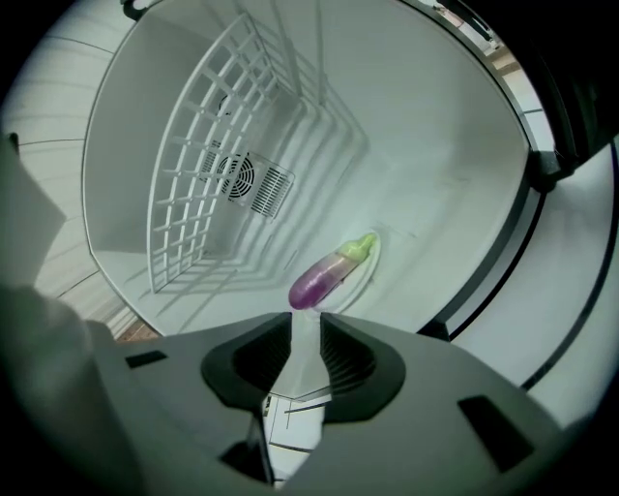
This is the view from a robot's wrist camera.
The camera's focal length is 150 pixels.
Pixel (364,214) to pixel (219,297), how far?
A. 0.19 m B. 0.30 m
B
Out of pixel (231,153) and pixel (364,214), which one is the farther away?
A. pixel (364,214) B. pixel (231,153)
A
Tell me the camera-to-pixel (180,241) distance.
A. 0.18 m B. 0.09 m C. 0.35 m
A
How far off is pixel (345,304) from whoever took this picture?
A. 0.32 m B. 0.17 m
B
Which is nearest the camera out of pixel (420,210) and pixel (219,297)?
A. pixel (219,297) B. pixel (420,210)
B
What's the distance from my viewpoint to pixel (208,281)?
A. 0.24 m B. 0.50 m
A
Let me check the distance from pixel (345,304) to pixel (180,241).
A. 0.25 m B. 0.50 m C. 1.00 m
A
